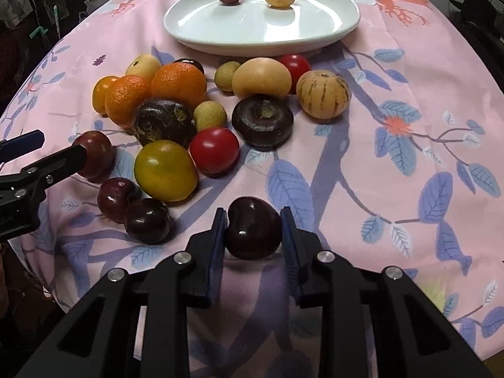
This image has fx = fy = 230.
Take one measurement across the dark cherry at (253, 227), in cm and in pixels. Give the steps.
Actual span ~ 3.3 cm
Edges: (253, 196), (253, 260)
Span in the image = 260 - 196 = 64 px
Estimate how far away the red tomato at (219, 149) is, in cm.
15.0
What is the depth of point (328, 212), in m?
0.14
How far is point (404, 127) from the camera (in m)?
0.16
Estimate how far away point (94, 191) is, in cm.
14.9
